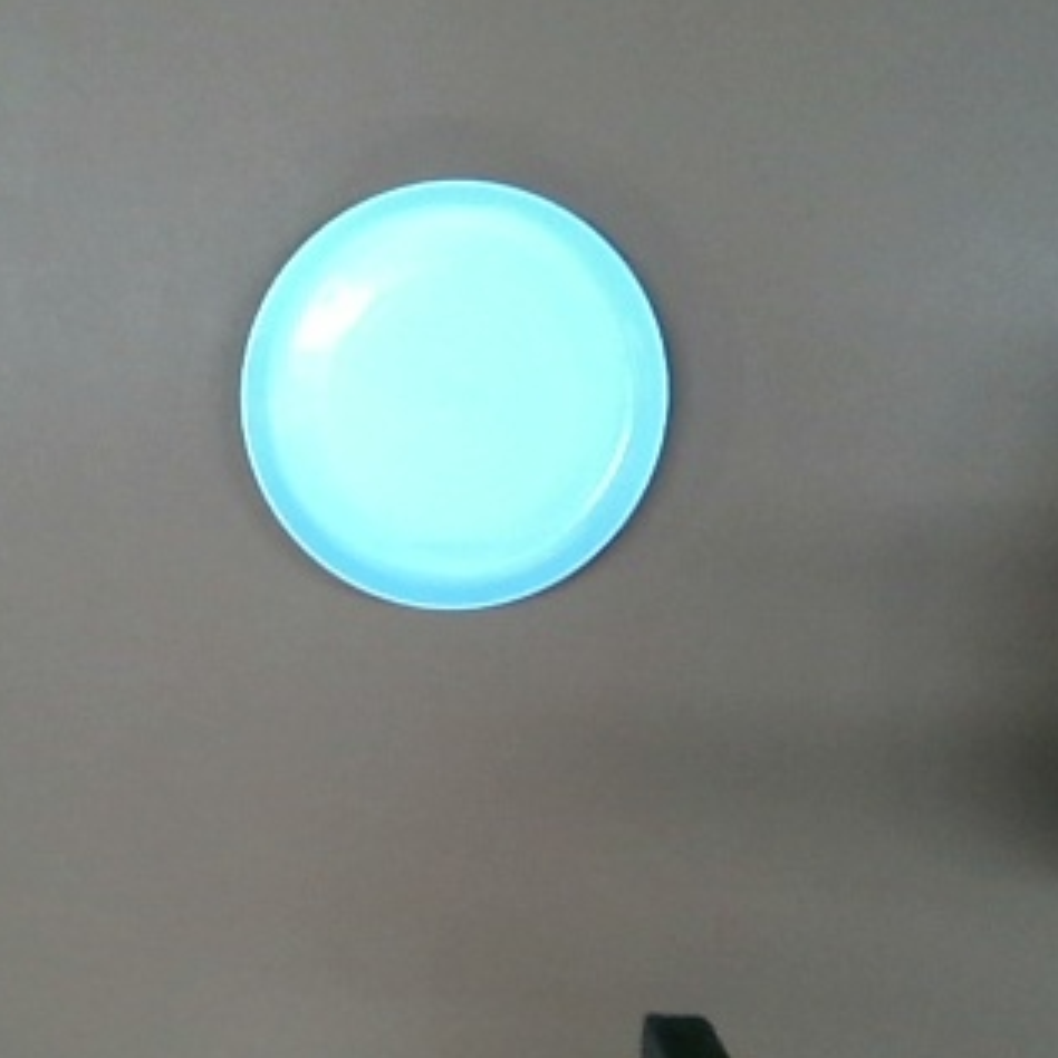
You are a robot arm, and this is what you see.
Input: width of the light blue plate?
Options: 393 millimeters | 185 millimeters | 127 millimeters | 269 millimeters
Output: 185 millimeters
